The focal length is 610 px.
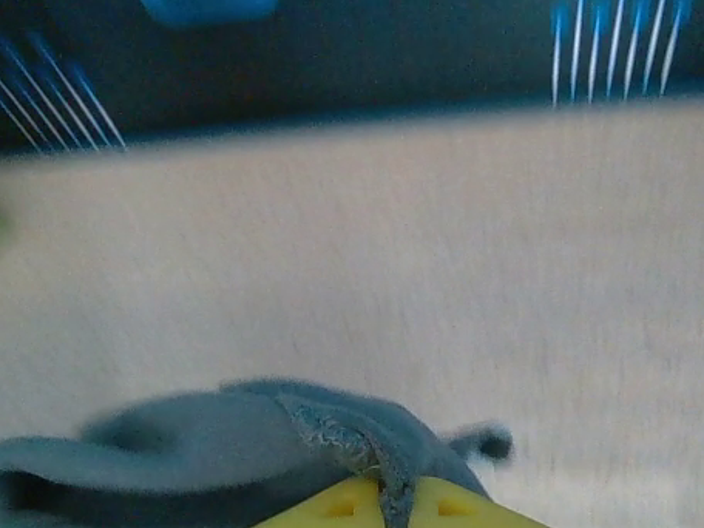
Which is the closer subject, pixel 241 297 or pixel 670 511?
pixel 670 511

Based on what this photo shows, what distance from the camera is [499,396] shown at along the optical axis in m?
0.458

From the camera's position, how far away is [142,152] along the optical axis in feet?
2.350

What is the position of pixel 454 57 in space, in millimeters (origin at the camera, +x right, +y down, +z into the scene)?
(104, -207, 611)

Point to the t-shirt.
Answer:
[236,443]

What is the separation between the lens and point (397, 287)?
0.535 m

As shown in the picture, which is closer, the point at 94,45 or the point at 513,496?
the point at 513,496

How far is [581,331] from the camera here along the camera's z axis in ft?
1.554

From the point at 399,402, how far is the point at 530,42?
37.3 centimetres

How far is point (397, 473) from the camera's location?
8.9 centimetres

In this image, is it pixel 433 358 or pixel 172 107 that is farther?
pixel 172 107

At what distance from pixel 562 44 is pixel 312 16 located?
24.5 cm

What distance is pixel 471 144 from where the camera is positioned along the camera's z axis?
61.6 cm

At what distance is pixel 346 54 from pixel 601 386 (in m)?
0.401

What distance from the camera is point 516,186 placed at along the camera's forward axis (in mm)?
573

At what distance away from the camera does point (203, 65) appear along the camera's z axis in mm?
645

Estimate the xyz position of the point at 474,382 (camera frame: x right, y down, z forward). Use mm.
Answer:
(97, 93, 469)

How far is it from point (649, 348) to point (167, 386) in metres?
0.399
